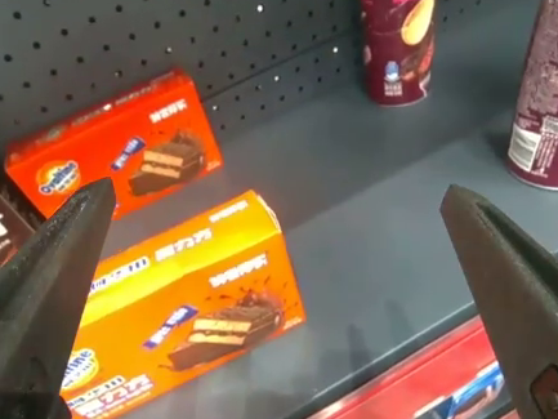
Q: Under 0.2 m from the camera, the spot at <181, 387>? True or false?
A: false
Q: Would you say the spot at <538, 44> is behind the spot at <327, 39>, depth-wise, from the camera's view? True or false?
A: false
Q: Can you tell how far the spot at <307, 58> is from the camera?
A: around 0.455 m
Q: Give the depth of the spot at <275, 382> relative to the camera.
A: around 0.277 m
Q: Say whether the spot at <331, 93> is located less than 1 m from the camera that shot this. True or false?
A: true
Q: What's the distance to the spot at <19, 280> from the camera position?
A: around 0.079 m
